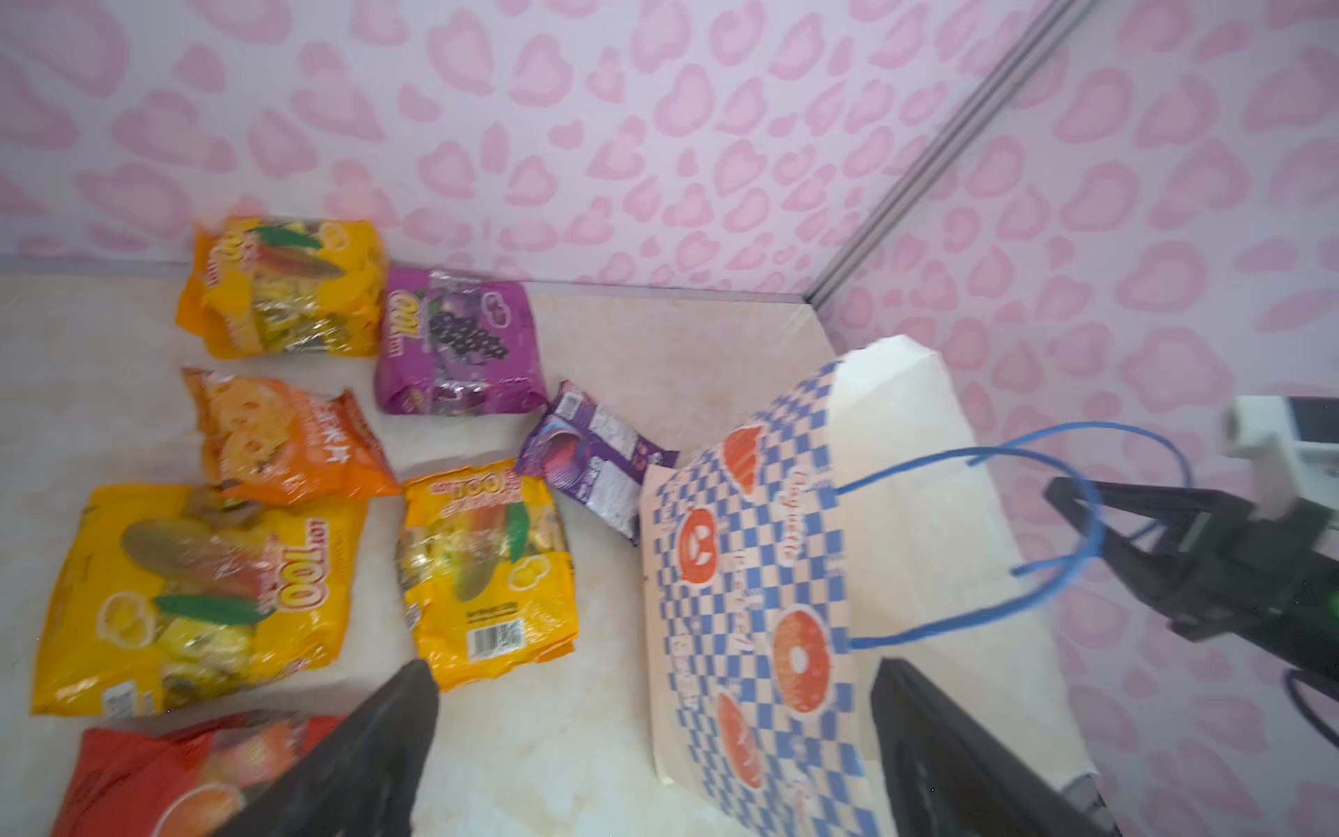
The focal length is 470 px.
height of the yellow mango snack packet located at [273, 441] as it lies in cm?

9.9 centimetres

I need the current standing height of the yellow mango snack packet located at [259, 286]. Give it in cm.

6.3 centimetres

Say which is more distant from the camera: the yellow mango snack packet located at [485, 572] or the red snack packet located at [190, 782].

the yellow mango snack packet

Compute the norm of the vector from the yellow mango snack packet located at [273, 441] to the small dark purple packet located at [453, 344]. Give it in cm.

17.1 centimetres

